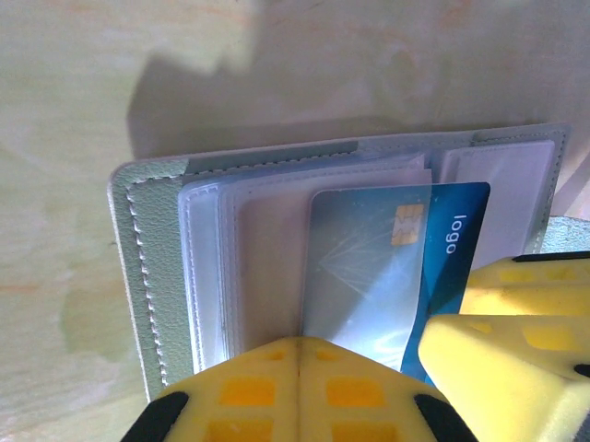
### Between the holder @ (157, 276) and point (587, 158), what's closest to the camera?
the holder @ (157, 276)

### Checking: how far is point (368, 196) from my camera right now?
around 8.6 cm

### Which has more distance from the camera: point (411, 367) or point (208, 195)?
point (411, 367)

